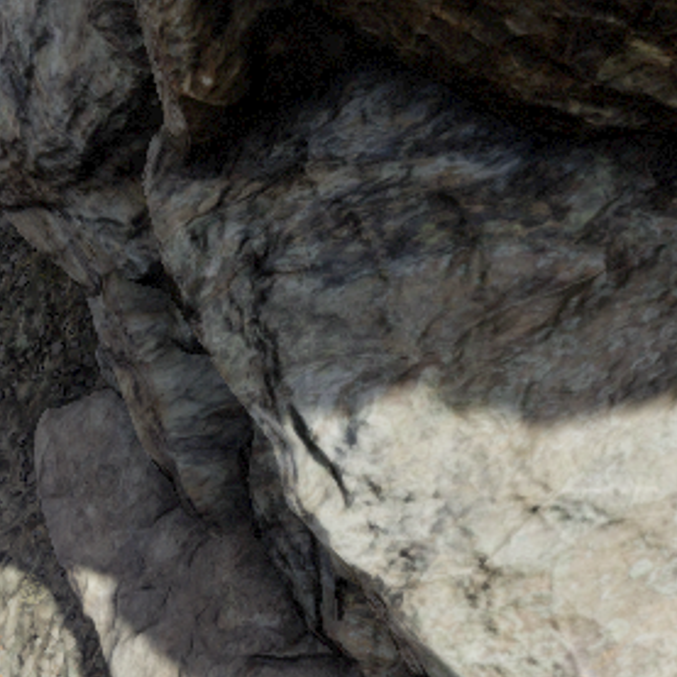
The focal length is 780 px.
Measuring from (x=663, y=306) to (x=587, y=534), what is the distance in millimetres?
870

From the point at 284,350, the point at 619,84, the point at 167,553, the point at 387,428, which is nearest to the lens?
the point at 619,84

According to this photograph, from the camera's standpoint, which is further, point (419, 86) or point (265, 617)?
point (265, 617)

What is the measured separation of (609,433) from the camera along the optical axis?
2.92 meters

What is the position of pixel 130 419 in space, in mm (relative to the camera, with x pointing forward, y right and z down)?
(7085, -1771, 624)

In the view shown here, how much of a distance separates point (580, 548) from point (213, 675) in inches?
137

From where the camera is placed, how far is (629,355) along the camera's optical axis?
2.92 meters

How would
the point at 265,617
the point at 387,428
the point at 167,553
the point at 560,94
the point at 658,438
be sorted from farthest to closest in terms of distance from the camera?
the point at 167,553
the point at 265,617
the point at 387,428
the point at 658,438
the point at 560,94

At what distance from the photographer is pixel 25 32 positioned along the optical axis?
5.75 m

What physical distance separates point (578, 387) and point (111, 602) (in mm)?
4982

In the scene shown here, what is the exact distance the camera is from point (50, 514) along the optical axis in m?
7.47

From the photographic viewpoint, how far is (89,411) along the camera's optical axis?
7.38 m

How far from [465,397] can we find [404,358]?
11.2 inches

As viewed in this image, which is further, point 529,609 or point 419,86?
point 419,86

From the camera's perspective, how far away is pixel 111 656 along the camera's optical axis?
21.1ft

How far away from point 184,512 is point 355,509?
3.42 metres

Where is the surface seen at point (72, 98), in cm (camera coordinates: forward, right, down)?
(553, -192, -175)

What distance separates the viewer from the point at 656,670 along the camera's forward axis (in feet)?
9.66

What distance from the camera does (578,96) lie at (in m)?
2.60

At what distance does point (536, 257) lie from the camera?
2986 millimetres

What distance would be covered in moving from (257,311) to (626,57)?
190 cm

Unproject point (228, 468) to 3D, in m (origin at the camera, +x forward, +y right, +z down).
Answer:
(6.05, -0.79, 0.89)
